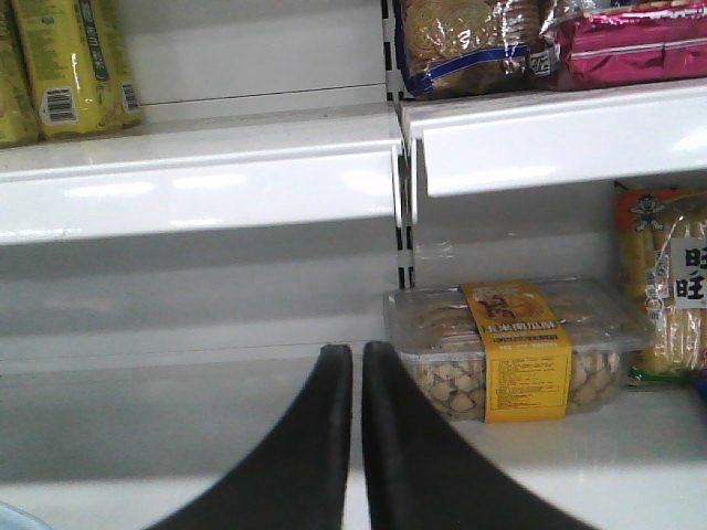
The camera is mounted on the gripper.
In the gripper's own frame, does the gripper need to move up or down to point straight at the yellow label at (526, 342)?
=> Go down.
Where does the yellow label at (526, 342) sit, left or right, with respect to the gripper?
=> Hmm, right.
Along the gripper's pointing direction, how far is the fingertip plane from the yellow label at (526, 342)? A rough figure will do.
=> 31 centimeters or so.
